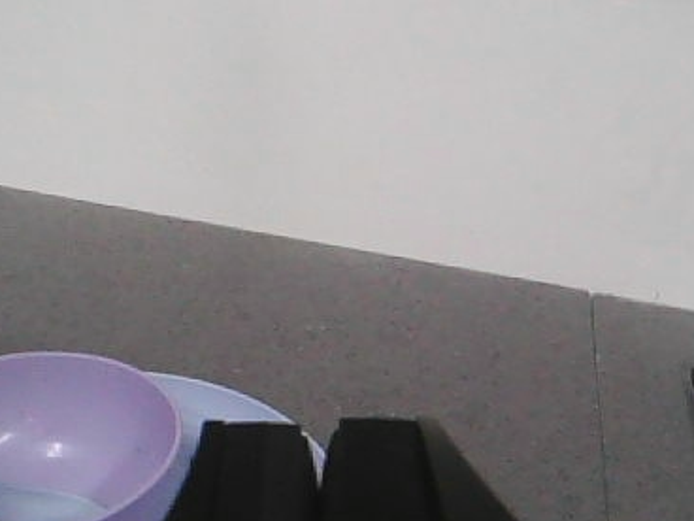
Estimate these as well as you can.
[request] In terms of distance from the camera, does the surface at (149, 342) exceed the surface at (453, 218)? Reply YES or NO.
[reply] NO
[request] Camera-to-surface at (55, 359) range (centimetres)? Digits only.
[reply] 45.3
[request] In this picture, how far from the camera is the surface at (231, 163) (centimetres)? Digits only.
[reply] 75.9
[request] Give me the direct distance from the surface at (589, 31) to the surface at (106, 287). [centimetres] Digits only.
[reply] 38.4
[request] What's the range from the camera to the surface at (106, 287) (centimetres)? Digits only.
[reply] 65.6
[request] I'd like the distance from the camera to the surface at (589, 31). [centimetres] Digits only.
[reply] 66.1
